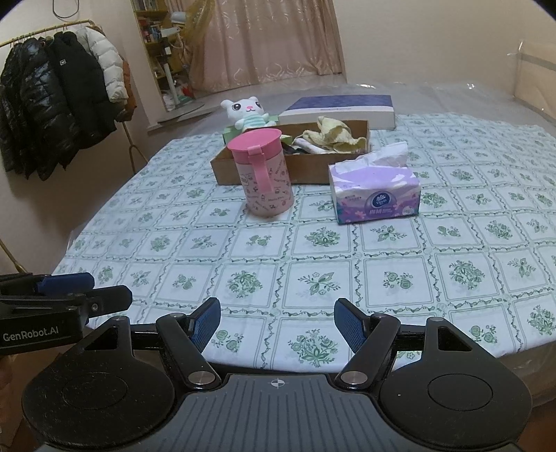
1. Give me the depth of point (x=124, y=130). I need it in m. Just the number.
1.507
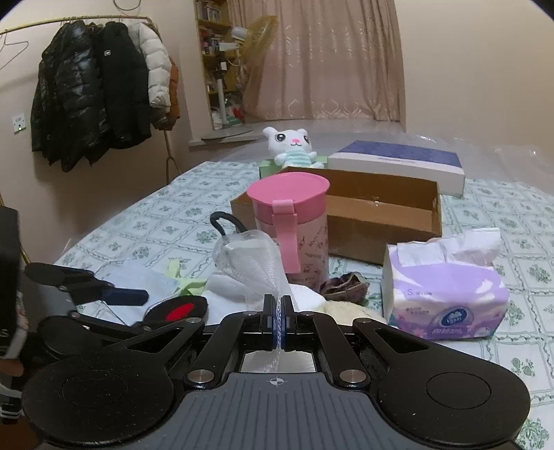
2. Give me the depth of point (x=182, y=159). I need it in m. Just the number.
1.789
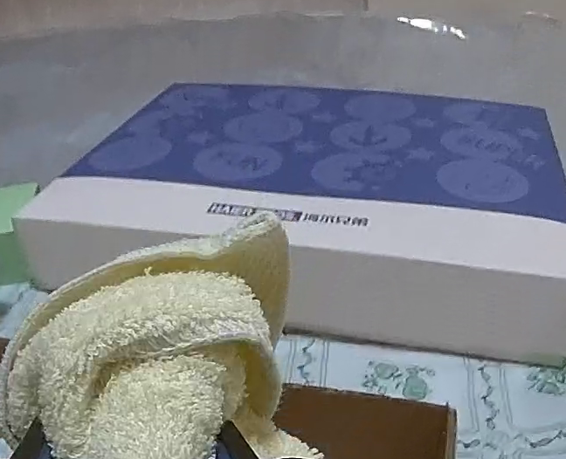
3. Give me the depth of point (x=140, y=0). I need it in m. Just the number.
1.440
